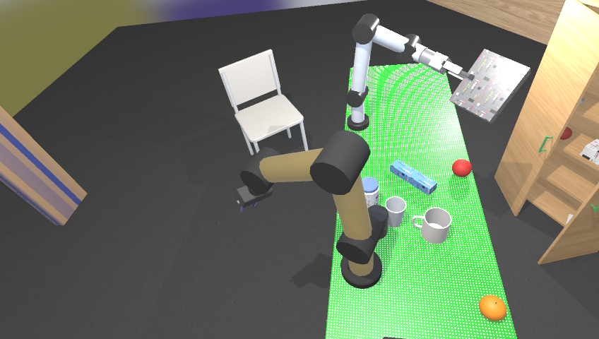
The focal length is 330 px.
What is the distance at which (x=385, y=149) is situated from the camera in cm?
144.0

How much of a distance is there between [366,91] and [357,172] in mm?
839

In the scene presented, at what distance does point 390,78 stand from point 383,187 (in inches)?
30.93

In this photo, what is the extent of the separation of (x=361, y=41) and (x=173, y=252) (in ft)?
6.33

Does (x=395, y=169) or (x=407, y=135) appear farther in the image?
(x=407, y=135)

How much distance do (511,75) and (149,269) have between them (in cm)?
235.1

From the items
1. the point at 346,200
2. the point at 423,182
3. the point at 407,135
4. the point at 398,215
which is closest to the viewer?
the point at 346,200

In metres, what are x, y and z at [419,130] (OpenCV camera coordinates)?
(0.544, -0.178, 1.489)

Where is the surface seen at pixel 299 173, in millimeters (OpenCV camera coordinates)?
(1, 10, 812)

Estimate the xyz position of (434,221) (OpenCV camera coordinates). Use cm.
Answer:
(47.1, 18.1, 114.1)

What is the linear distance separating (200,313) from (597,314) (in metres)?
2.17

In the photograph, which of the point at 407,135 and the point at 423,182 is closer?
the point at 423,182

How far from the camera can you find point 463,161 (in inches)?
48.64

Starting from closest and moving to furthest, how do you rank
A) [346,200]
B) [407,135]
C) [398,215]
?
[346,200] < [398,215] < [407,135]

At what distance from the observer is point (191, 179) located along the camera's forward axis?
2.85 metres

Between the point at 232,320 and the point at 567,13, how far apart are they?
2328 mm

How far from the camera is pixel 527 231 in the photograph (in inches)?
80.47

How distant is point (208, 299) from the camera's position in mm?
2072

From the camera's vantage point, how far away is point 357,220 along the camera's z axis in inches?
32.50

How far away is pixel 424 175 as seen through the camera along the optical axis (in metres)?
1.26

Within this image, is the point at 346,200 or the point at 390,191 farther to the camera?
the point at 390,191

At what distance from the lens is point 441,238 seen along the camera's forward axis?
1077mm

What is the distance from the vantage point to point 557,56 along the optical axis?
1.58 metres
